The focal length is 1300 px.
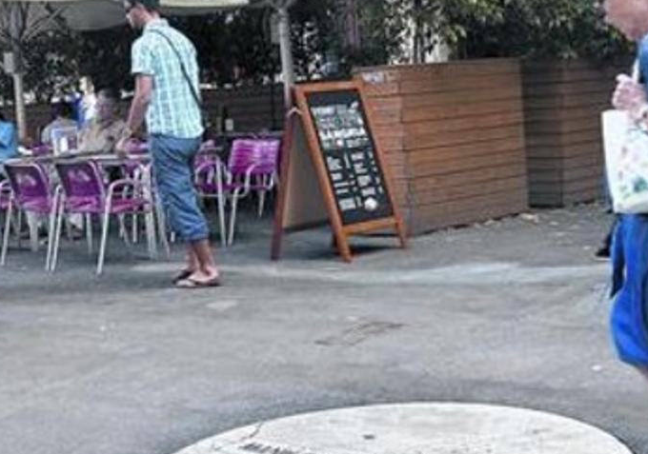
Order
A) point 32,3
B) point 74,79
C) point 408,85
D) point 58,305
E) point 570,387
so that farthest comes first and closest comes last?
point 74,79, point 32,3, point 408,85, point 58,305, point 570,387

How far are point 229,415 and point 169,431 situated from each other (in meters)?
0.29

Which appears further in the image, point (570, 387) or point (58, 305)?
point (58, 305)

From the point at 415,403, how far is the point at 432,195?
16.4 feet

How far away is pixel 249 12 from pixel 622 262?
11.6 metres

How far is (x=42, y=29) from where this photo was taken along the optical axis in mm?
14976

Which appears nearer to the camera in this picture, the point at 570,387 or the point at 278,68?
the point at 570,387

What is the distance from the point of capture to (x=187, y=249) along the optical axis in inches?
397

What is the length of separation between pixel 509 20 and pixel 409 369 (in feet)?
18.6

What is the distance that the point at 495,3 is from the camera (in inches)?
399

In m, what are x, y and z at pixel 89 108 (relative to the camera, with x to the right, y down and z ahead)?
(-2.88, -1.45, 15.86)

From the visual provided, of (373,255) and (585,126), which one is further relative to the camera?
(585,126)

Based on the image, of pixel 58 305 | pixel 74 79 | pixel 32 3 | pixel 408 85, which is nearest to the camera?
pixel 58 305

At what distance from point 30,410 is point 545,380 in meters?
2.24

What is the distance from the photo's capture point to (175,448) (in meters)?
5.00

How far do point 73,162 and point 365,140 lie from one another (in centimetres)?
219

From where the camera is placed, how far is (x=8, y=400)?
5892 mm

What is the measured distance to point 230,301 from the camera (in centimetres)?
799

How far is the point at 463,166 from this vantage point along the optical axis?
415 inches

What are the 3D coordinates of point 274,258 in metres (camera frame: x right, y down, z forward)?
(-0.36, 0.23, 9.62)

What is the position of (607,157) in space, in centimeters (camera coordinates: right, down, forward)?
(80, -20, 375)

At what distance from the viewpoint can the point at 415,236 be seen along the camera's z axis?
33.2 feet

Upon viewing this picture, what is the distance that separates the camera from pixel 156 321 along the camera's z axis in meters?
7.49
